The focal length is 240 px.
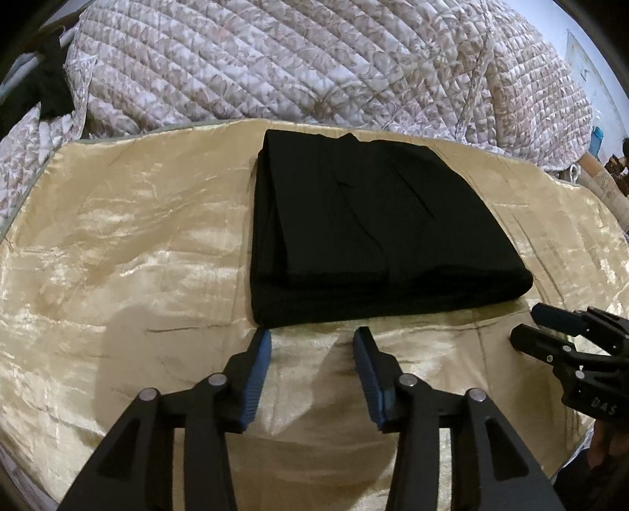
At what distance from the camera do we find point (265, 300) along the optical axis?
120 millimetres

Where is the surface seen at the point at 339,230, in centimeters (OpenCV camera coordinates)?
(1.6, -2.2, 13.4)

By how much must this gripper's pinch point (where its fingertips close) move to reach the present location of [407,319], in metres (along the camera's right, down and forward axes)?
(0.057, -0.005, 0.003)

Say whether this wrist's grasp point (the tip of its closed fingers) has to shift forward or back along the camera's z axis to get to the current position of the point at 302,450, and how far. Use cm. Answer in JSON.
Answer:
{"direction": "back", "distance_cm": 4.2}

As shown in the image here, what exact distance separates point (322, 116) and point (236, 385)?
1.322 feet

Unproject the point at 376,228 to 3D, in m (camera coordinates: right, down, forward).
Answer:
(0.039, -0.024, 0.139)

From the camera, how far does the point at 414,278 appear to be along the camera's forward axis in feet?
0.389

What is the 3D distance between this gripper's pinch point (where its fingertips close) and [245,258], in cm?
6.5

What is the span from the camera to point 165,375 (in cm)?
10.5

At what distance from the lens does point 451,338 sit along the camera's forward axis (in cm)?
12.6

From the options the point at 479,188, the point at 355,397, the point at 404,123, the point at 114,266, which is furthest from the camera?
the point at 404,123

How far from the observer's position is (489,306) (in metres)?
0.140

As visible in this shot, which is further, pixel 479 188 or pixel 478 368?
pixel 479 188

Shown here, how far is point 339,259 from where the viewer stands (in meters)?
0.118

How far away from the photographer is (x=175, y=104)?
0.941 feet

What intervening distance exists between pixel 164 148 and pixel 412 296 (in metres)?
0.346

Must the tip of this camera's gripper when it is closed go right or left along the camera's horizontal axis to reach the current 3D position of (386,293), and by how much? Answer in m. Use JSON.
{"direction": "right", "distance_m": 0.041}

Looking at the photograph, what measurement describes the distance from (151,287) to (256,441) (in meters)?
0.115

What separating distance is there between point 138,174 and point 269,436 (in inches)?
12.07

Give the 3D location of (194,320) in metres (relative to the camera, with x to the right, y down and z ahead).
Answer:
(-0.067, 0.029, 0.126)

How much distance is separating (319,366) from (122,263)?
16.6 centimetres

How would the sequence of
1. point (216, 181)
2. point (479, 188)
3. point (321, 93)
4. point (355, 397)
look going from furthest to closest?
point (321, 93)
point (479, 188)
point (216, 181)
point (355, 397)

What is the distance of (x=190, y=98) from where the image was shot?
0.287m

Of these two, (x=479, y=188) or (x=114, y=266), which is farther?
(x=479, y=188)

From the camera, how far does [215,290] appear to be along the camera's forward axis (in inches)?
5.48

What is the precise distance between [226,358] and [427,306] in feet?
0.390

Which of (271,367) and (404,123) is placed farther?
(404,123)
